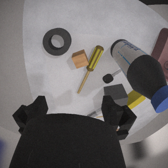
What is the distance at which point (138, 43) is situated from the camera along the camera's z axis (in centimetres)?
16.9

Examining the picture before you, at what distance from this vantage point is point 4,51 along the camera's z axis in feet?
2.525

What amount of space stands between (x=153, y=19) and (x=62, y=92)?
0.319 m

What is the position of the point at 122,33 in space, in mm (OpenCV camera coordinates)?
(82, -107, 158)

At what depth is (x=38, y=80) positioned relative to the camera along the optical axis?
0.236 metres

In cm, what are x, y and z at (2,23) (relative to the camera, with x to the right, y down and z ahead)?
(-93.1, -70.1, 53.9)

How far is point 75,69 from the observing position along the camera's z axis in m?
0.216

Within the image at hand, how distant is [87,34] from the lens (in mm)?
163

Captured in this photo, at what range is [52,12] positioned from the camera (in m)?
0.129

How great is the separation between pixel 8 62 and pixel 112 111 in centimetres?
134.2

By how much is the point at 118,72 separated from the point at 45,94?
0.750ft

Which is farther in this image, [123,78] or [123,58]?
[123,78]

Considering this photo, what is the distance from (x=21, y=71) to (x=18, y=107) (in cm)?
106.3

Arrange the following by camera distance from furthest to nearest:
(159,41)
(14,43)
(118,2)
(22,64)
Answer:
(22,64) → (14,43) → (159,41) → (118,2)

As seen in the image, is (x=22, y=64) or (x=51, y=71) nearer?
(x=51, y=71)

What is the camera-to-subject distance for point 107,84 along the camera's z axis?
0.805 ft

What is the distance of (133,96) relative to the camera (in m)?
0.248
